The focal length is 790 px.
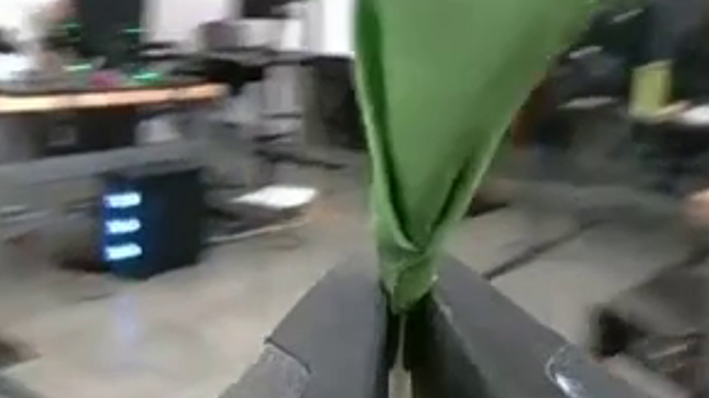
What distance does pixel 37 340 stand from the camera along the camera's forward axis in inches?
119.54

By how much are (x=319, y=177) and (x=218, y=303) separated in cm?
255.0

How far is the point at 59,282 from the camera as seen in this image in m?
3.696

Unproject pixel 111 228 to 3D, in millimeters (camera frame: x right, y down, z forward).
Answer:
(-1158, 136, 3729)

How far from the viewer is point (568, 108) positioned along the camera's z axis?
480.7 cm

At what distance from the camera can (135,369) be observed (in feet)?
9.359

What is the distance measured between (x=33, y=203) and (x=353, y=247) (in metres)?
1.721

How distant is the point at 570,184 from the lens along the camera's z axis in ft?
16.214

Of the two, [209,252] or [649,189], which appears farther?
[649,189]

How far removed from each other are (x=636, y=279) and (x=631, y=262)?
0.291m

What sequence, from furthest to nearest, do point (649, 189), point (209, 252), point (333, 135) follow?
1. point (333, 135)
2. point (649, 189)
3. point (209, 252)

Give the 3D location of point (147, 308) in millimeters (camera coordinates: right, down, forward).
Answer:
(-903, 474, 3447)

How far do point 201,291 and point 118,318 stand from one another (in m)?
0.480

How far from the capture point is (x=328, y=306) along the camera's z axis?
8.5 centimetres

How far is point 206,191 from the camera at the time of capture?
3961mm

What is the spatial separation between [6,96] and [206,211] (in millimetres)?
1126

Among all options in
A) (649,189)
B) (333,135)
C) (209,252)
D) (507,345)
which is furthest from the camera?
(333,135)

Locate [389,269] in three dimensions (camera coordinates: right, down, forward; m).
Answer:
(0.004, 0.008, 0.092)

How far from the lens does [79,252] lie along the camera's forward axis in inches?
156.49

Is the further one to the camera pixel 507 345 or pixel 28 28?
pixel 28 28

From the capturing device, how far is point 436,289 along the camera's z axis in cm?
9.1

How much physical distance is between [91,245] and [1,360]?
1.160 m
